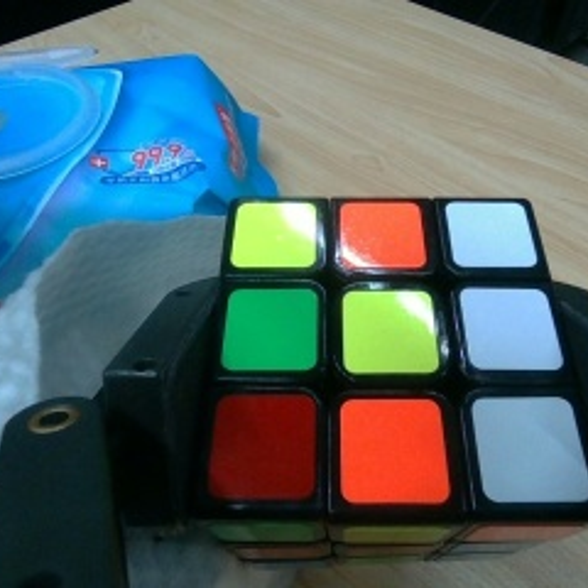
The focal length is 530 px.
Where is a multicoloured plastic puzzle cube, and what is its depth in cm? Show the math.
Pixel: (383, 356)
Edges: (211, 380), (574, 380)
Span in the image = 574 - 211 = 363 px
Physical span ≈ 5.0 cm
Distance from the camera = focal length · physical span / span in the image = 530 · 5.0 / 363 = 7.3 cm
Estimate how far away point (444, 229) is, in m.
0.085
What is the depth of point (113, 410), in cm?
6.3
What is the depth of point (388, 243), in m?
0.084
